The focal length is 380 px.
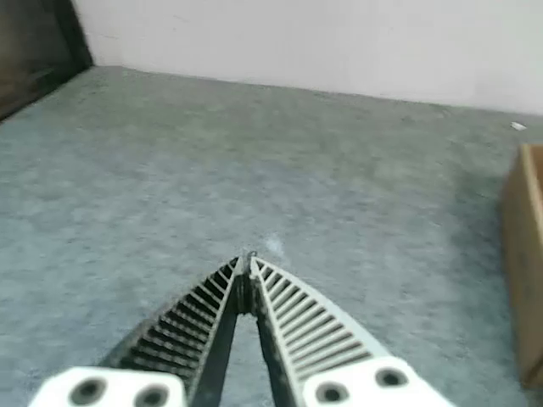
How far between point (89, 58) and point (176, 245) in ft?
1.390

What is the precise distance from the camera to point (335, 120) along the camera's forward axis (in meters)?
0.387

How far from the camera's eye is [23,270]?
0.270m

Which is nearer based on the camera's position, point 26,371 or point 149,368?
point 149,368

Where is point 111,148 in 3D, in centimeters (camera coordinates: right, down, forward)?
(-16.0, -5.5, 38.3)

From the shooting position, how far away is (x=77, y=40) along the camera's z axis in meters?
0.542

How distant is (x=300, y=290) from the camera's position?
10.8 cm

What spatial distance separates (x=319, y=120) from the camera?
390 mm

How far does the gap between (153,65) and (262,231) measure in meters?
0.370

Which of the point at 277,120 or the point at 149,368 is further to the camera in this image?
the point at 277,120

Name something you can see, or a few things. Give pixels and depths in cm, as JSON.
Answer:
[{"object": "box", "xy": [530, 255], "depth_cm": 20.9}]

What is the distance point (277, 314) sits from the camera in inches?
3.98

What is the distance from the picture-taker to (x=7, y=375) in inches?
8.38

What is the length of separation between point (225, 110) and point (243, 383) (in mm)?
298

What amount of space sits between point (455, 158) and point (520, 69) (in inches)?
5.28

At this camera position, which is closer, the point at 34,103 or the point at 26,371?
the point at 26,371

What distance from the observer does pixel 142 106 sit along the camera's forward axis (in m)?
0.445

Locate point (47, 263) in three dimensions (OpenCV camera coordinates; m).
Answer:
(-0.161, 0.042, 0.274)
